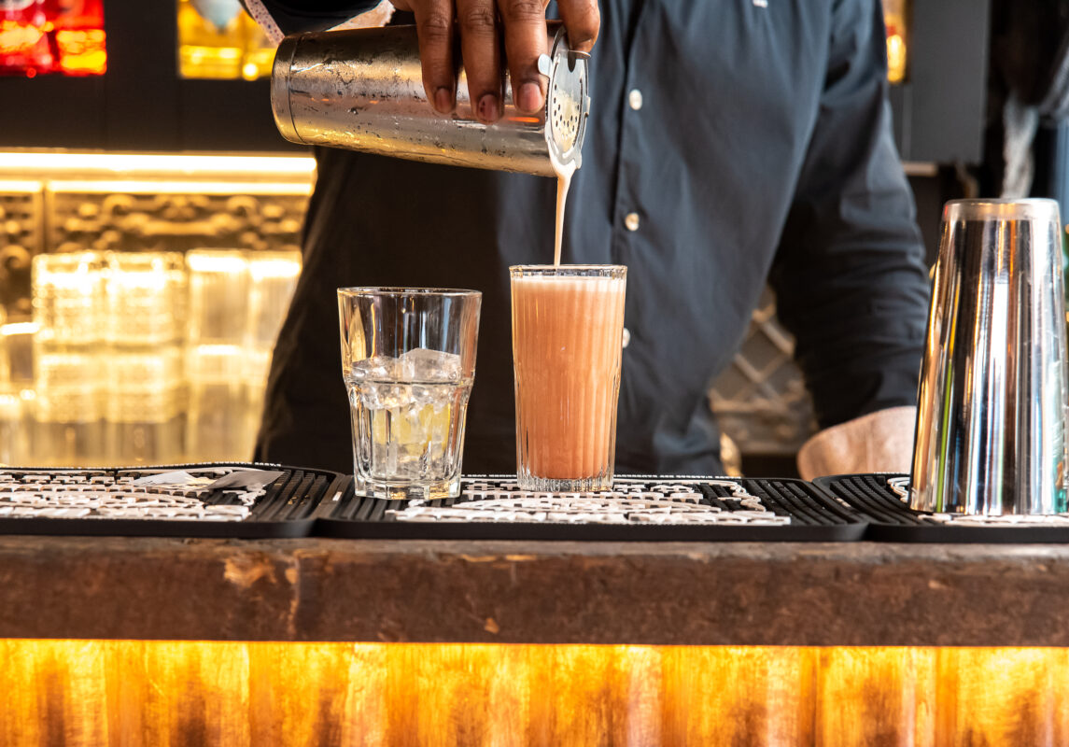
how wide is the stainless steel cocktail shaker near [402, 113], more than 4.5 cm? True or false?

true

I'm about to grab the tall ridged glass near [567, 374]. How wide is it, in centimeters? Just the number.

6.2

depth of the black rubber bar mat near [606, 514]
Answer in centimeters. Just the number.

90.7

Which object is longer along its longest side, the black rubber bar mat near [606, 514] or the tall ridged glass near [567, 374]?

black rubber bar mat

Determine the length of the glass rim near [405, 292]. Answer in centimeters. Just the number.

8.2

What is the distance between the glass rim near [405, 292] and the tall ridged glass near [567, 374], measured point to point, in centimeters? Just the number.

12.2

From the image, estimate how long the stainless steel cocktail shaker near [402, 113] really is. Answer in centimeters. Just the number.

19.8

